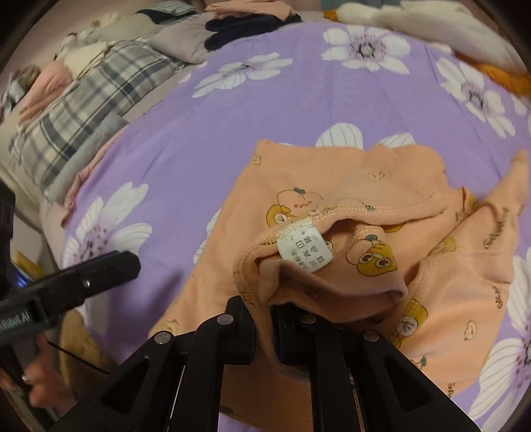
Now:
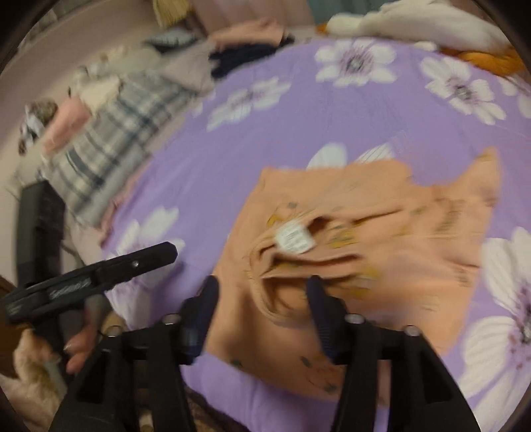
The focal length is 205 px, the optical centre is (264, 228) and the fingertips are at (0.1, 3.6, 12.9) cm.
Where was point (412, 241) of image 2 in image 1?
[459, 258]
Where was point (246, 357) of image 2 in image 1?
[238, 405]
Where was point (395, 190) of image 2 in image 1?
[433, 185]
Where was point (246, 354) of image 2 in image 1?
[238, 401]
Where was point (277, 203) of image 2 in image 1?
[277, 188]
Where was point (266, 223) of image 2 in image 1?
[265, 217]
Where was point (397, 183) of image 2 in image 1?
[434, 176]
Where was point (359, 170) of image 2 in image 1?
[386, 154]
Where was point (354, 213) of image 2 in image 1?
[391, 215]
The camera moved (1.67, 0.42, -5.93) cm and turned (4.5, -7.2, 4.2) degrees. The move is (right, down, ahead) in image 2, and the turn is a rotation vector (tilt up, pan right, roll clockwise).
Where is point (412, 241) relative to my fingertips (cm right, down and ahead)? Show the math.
Match in image 1: (459, 258)
Lens distortion: too large to triangulate
Depth by eye: about 11.9 cm
Right of the camera: about 10.6 cm
Down from the camera: about 1.0 cm
Offset = (right, down, depth) - fingertips = (10.6, 1.0, 11.9) - (0.1, 3.6, 12.9) = (10.5, -2.6, -1.0) cm
Is that point where the fingertips would close? no
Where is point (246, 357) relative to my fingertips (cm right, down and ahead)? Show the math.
Match in image 1: (238, 405)
Lens distortion: too large to triangulate
Depth by eye: about 14.0 cm
Right of the camera: about -1.5 cm
Down from the camera: about 10.3 cm
Offset = (right, down, depth) - fingertips = (-1.5, 10.3, 14.0) - (0.1, 3.6, 12.9) = (-1.6, 6.7, 1.1) cm
Is that point where the fingertips would close? no
